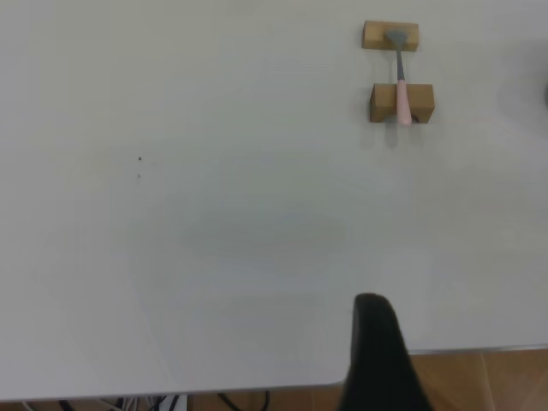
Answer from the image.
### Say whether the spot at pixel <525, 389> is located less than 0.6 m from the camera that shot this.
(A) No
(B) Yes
A

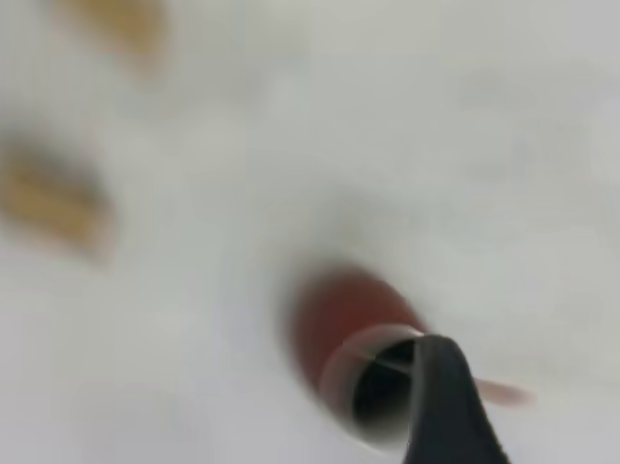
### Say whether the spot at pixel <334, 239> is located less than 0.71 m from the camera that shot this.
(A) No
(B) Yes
B

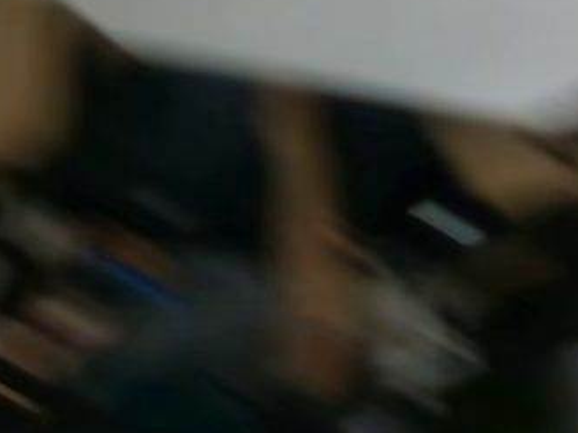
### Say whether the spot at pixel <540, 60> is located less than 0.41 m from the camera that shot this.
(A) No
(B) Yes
A

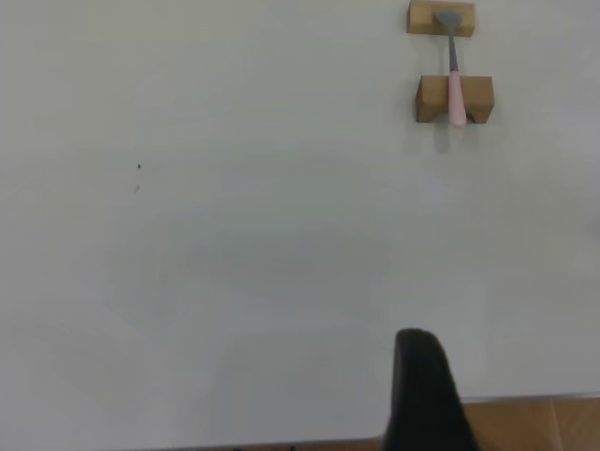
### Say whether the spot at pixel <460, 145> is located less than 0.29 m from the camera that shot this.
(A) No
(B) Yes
A

